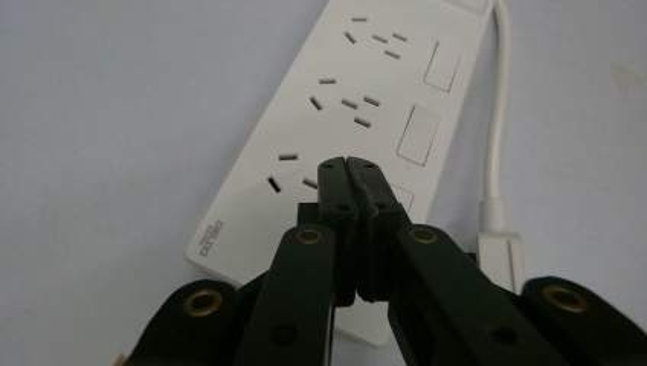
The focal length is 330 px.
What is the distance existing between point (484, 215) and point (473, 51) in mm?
89

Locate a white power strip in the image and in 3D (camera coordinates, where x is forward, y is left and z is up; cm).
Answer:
(359,99), at (15.9, -1.8, 4.0)

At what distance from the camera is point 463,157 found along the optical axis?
0.18 meters

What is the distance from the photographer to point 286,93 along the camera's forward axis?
0.16m

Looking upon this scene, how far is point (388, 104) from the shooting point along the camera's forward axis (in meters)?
0.16

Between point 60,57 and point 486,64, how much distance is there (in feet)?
0.80

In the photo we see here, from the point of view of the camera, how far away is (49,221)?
150 mm

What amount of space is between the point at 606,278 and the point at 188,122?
0.23m

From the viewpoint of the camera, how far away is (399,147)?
0.15 m

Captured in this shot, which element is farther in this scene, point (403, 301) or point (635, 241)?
point (635, 241)

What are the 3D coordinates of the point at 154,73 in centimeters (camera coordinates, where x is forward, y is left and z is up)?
(18.0, 9.2, 6.0)

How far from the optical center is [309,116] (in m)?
0.15

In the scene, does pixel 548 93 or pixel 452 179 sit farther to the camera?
pixel 548 93

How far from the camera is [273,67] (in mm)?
189

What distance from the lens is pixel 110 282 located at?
14.4 centimetres

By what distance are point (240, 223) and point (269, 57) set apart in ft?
0.35

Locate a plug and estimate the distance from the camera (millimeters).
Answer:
(498, 252), 135 millimeters

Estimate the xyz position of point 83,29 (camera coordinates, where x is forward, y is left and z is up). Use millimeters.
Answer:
(185, 135, 86)

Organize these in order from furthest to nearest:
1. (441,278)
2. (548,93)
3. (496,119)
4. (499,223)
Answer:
(548,93), (496,119), (499,223), (441,278)
